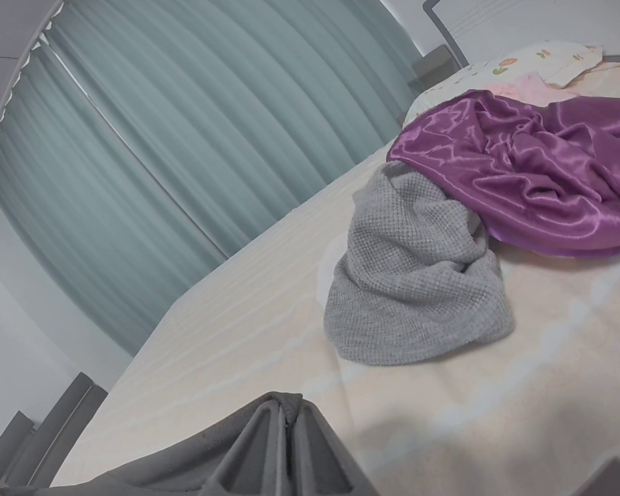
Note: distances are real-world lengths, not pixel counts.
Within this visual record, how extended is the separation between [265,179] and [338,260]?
1220 millimetres

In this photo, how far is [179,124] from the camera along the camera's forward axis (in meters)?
1.216

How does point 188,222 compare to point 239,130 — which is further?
point 188,222

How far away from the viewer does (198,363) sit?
348mm

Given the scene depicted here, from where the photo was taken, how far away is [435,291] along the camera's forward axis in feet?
0.457

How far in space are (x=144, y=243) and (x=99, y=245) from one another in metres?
0.478

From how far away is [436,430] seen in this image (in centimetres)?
10.3

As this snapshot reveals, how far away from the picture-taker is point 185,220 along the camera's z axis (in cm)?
143.3

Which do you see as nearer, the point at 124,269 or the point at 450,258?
the point at 450,258

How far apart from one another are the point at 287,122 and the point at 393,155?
1232 millimetres

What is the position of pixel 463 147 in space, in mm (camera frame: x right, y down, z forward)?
(119, -80, 163)

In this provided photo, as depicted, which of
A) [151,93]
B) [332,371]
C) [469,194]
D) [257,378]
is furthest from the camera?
[151,93]

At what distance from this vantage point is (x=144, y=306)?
1.700 metres

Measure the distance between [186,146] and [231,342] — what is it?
4.446 ft

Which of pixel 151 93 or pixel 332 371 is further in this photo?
pixel 151 93

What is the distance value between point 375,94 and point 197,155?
3.605 ft

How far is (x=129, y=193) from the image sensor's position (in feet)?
4.407

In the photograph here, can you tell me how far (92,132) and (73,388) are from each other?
202.7 centimetres

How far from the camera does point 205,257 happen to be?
1524 millimetres

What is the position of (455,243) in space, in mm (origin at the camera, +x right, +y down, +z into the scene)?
(99, -5, 150)

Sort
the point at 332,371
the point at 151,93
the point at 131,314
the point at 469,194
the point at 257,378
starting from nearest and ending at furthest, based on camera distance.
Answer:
the point at 469,194, the point at 332,371, the point at 257,378, the point at 151,93, the point at 131,314

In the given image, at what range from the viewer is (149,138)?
122.4 cm

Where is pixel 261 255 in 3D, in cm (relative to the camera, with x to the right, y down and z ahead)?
(-13.9, 2.2, 67.5)
